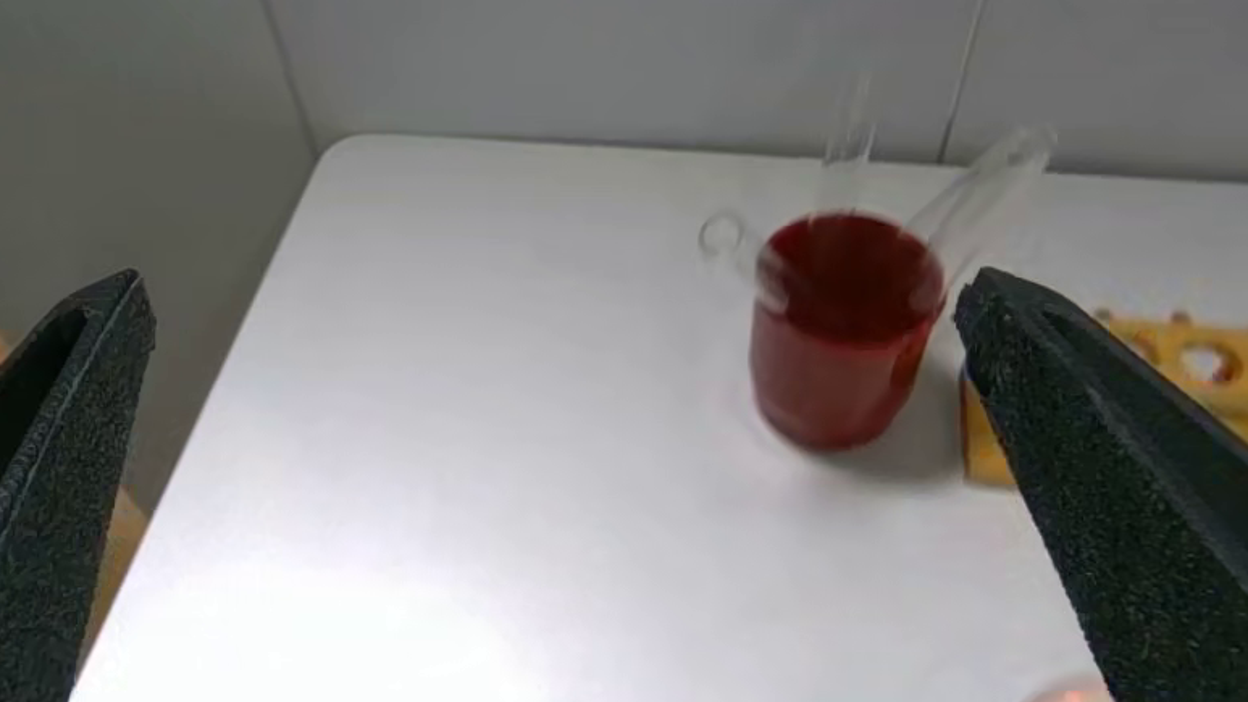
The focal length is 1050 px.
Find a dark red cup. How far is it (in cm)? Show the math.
Position in the image: (851, 275)
Endpoints: (797, 442), (872, 217)
Size in the image = √((872 - 797)² + (442 - 217)²) = 237 px
Actual size ≈ 11.1 cm
Distance = focal length · actual size / size in the image = 1050 · 11.1 / 237 = 49.2 cm
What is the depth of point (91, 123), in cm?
78.1
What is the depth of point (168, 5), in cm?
67.5
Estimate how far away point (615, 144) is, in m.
0.67
